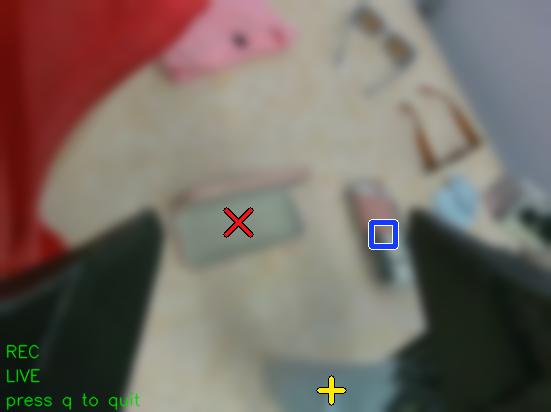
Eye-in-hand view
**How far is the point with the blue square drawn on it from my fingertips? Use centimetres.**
44.1

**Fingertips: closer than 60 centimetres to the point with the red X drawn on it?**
yes

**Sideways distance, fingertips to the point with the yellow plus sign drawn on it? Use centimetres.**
right by 4.0

